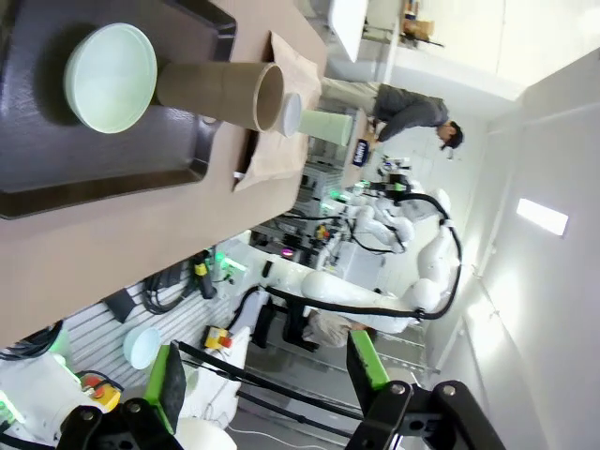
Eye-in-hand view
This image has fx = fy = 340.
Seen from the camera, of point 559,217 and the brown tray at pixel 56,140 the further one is point 559,217.
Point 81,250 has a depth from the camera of thirty-eight centimetres.
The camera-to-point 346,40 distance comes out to one hundred twenty-nine centimetres.
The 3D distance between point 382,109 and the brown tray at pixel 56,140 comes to two hundred forty-eight centimetres.
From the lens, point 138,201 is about forty-seven centimetres away.
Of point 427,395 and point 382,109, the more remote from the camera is point 382,109.
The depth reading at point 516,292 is two hundred seventy-one centimetres.
